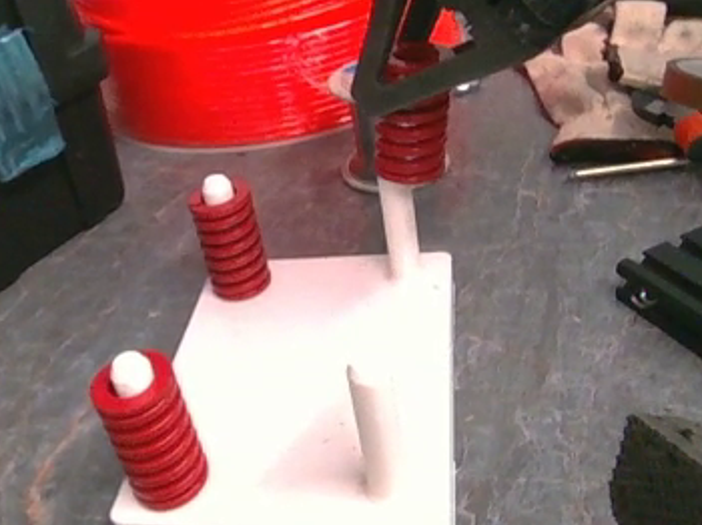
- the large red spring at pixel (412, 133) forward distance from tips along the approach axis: 0.22 meters.
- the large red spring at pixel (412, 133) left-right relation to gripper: Right.
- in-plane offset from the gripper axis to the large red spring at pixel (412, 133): Right 0.06 meters and down 0.03 meters.
